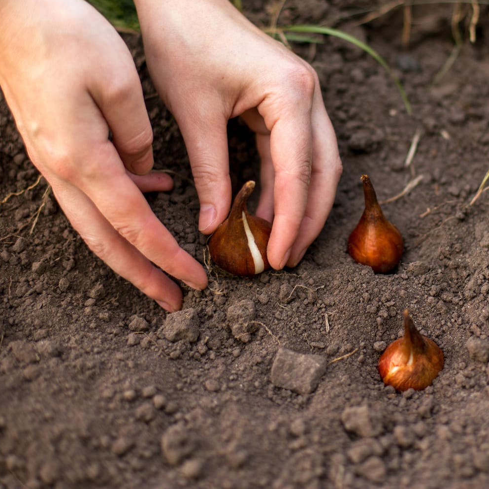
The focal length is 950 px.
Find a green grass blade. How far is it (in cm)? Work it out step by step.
Position in the image: (356, 44)
Edges: (290, 24), (412, 111)
Size in pixels = sqrt((412 - 290)^2 + (111 - 24)^2) = 150 px
Real size: about 8.2 cm
Depth = focal length * real size / size in pixels = 950 * 8.2 / 150 = 51.9 cm
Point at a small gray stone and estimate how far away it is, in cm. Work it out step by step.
Position in the image: (297, 371)
Edges: (271, 369), (324, 373)
Size in pixels = sqrt((324 - 271)^2 + (373 - 369)^2) = 53 px
Real size: about 2.2 cm
Depth = focal length * real size / size in pixels = 950 * 2.2 / 53 = 39.4 cm
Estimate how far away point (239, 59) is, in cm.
41.6
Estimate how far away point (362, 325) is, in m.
0.411
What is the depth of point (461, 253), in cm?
44.1
